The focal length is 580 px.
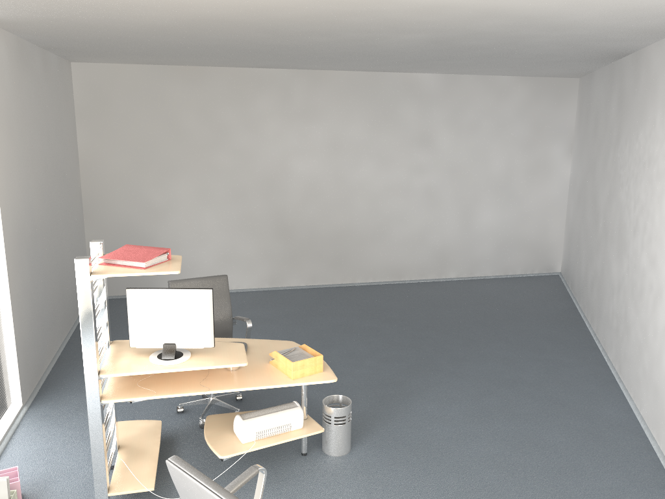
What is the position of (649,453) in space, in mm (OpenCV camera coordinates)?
(2275, 1463, 4139)

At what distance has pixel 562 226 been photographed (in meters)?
8.98

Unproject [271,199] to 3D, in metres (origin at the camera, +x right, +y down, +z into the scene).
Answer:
(-0.83, -0.68, 7.87)

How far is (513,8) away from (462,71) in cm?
432

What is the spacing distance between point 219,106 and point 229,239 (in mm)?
1755

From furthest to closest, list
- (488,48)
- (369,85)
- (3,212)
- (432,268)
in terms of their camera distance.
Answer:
(432,268), (369,85), (488,48), (3,212)

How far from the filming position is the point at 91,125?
282 inches

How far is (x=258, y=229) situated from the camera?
7.91 metres

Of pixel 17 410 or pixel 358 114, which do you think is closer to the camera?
pixel 17 410

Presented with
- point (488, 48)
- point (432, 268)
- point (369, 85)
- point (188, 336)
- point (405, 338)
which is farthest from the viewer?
point (432, 268)

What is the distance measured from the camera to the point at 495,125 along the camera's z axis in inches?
330

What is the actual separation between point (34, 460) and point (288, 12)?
348 centimetres

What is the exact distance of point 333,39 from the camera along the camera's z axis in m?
4.88

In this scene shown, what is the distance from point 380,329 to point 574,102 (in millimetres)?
4797

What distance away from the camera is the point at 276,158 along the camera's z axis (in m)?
7.77

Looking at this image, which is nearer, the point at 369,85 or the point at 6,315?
the point at 6,315

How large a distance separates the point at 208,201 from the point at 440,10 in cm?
476

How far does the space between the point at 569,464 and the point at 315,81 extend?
5562 mm

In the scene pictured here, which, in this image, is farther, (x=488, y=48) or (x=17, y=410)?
(x=488, y=48)

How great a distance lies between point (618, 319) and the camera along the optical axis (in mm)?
5502

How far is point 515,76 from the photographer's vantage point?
829 cm

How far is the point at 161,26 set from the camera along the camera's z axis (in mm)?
4337

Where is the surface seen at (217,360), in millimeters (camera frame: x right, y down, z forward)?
(-692, 668, 3474)
